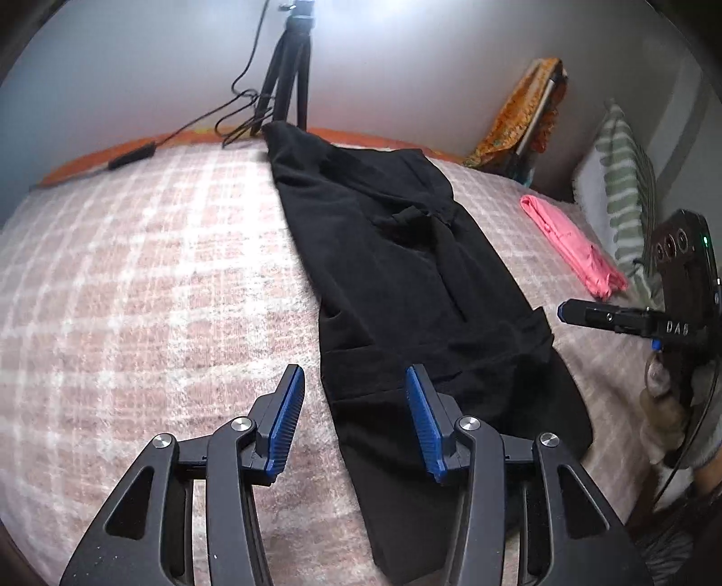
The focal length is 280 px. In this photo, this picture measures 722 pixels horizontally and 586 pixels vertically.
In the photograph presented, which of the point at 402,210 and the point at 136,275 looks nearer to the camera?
the point at 136,275

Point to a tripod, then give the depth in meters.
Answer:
(289, 77), 0.225 meters

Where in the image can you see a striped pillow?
(627,202)

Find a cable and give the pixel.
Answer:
[135,156]

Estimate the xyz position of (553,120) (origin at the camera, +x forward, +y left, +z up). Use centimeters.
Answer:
(35.3, -39.1, 34.7)

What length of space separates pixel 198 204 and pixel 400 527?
0.258 metres

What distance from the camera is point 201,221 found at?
0.603ft

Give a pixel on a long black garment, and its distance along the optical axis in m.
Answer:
[397, 279], 0.184 m

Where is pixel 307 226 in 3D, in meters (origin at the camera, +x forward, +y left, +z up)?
(0.194, 0.035, 0.051)

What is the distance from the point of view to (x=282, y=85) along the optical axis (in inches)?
8.99

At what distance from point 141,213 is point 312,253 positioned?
158 mm

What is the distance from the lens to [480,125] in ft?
1.336

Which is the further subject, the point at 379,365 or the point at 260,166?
the point at 260,166

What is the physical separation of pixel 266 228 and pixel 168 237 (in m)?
0.077

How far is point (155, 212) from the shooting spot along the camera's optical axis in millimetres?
178

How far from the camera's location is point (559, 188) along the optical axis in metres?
0.565

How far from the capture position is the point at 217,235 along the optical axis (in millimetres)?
179

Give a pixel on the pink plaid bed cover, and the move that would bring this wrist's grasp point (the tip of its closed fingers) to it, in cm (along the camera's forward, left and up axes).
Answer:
(148, 289), offset (0.7, 12.9, 3.9)

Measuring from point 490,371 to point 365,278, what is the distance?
99 mm

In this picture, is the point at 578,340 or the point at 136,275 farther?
the point at 578,340

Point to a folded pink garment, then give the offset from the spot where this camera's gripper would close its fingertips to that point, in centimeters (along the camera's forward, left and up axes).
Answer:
(573, 247), offset (17.8, -32.2, 10.5)

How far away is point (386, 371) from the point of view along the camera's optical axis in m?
0.136

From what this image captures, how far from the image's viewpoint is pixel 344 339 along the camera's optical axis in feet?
0.473
